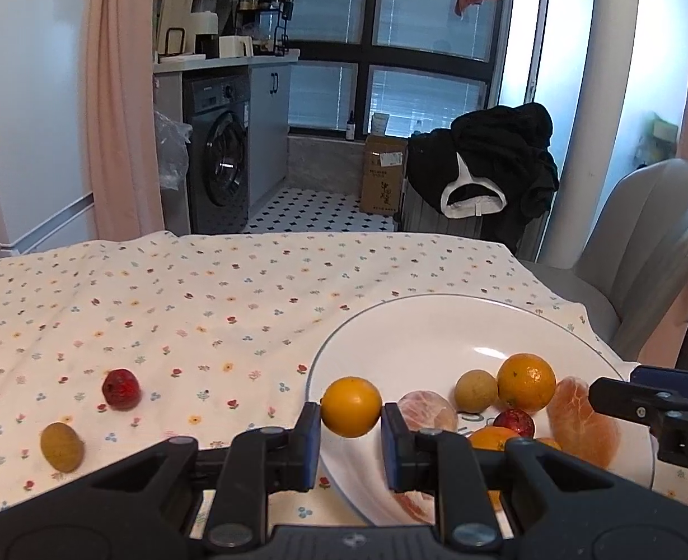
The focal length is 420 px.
Prompt: Give me the depth of the spot at pixel x=598, y=179. Use centimetres. Round it. Use a full sentence.
Response: The camera is separated from the spot at pixel x=598, y=179 by 101 centimeters.

Prompt: Give me the depth of the spot at pixel x=203, y=18. Use centimetres. Round it. Use a full sentence.
Response: The camera is separated from the spot at pixel x=203, y=18 by 162 centimeters.

Prompt: Give me the depth of the spot at pixel x=622, y=364. Use centimetres. Round it. Use a full sentence.
Response: The camera is separated from the spot at pixel x=622, y=364 by 28 centimeters.

